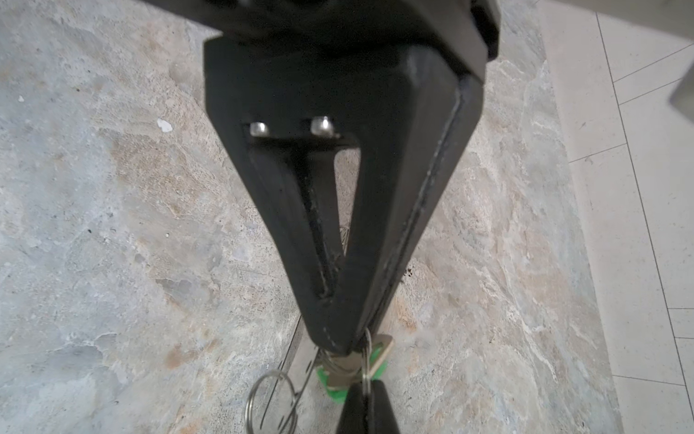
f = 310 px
What's the camera depth reading for the spot at (x=513, y=144)? Answer: 17.0 inches
Is the distance from the camera to the spot at (x=68, y=74) greater than the distance to the spot at (x=392, y=198)? Reply YES or NO. Answer: YES
What is the distance between the spot at (x=568, y=305) and the small white fleck at (x=164, y=124), measured point to point? Answer: 20.1 inches
